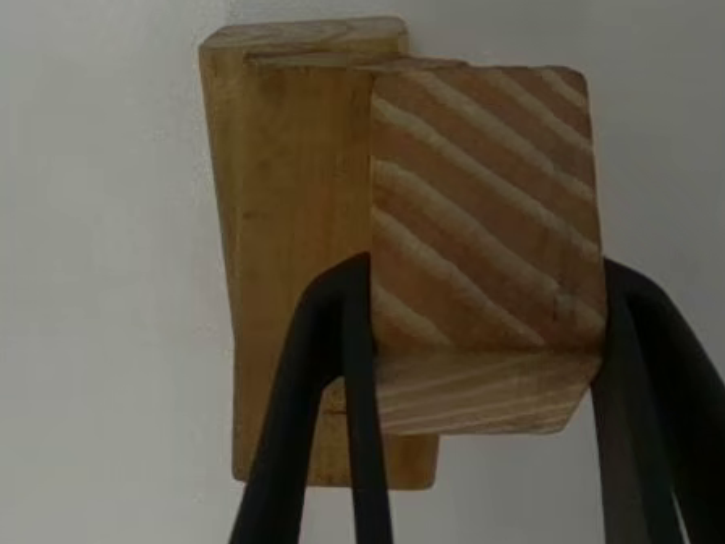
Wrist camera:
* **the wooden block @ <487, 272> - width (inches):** 1.0
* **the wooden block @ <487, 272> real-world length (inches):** 1.7
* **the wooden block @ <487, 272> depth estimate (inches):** 4.5
